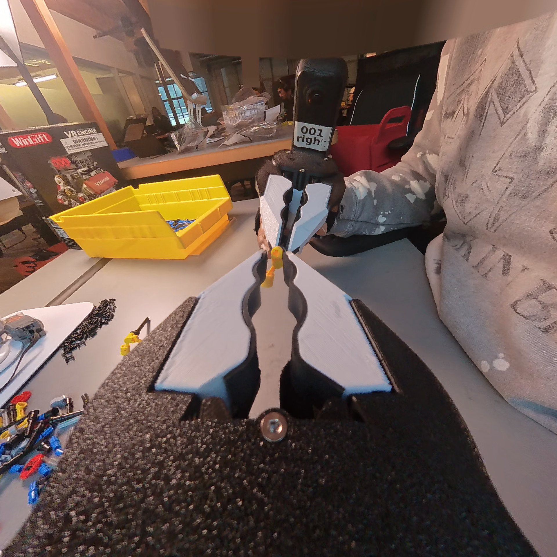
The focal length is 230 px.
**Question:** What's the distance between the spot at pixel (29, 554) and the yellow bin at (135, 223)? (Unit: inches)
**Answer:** Around 17.6 in

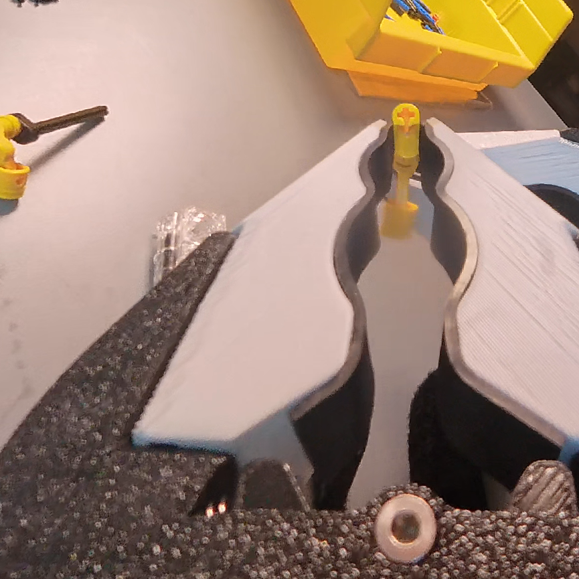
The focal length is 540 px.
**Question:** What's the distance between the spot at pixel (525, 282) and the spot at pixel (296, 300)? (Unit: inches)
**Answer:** Around 1.4 in

